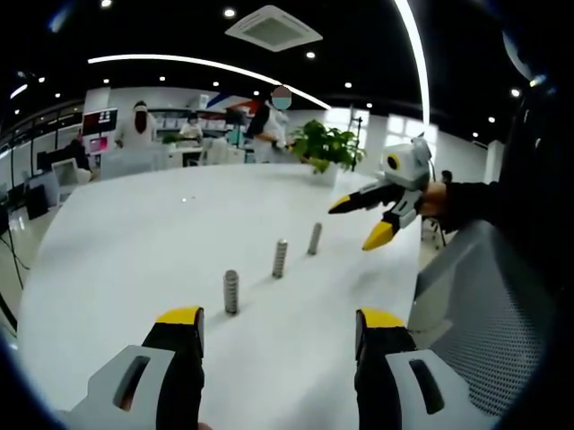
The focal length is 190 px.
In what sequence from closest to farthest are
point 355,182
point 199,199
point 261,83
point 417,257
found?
1. point 417,257
2. point 199,199
3. point 355,182
4. point 261,83

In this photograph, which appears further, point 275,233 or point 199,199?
point 199,199

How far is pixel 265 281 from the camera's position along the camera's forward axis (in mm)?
253

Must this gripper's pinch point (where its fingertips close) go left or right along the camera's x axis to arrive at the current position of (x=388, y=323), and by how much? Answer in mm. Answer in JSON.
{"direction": "right", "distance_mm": 53}

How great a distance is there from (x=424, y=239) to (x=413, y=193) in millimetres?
3057

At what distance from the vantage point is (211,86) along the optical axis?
3799 millimetres

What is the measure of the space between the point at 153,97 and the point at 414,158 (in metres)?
5.224

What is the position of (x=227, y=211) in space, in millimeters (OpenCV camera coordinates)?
(-147, -25, 469)

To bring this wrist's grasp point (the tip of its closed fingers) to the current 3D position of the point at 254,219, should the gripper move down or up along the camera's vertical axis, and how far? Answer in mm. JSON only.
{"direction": "up", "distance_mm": 62}

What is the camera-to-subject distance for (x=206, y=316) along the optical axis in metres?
0.180

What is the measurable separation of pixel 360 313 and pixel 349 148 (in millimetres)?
930

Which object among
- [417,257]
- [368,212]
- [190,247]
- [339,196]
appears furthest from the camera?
[339,196]

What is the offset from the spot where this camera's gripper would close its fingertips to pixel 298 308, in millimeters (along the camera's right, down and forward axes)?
(13, 48, 99)

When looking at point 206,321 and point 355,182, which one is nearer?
point 206,321

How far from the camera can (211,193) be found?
597 mm

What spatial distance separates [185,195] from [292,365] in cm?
56.6

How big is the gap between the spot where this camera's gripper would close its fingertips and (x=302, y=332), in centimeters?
9.2

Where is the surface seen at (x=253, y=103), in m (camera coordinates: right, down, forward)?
(-0.901, -3.359, 4.603)

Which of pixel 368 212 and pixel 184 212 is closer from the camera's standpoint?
pixel 184 212

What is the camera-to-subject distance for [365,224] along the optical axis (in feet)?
1.699

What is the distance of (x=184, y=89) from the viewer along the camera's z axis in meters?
3.412

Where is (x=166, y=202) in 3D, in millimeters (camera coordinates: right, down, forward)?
(-342, -54, 470)

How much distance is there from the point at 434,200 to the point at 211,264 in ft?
1.269

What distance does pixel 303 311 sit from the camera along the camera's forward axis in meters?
0.211

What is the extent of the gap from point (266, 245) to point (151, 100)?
5.049m

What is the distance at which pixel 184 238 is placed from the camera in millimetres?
320

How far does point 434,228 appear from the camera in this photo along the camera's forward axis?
8.876ft
